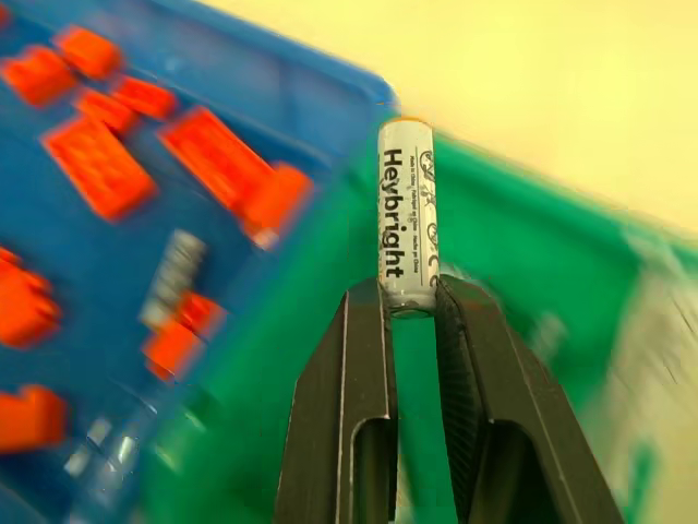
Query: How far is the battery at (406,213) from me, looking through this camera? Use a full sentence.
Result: The distance between the lens and the battery at (406,213) is 98 mm.
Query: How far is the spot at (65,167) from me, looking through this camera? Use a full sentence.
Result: The distance between the lens and the spot at (65,167) is 217 mm.
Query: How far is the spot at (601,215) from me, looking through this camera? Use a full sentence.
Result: The distance between the lens and the spot at (601,215) is 136 mm.
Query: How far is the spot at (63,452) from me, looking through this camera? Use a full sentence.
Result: The distance between the lens and the spot at (63,452) is 165 mm.
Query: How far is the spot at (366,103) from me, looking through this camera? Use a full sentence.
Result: The distance between the lens and the spot at (366,103) is 208 mm.
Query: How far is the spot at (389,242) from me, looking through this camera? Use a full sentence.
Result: The distance between the lens and the spot at (389,242) is 96 mm.
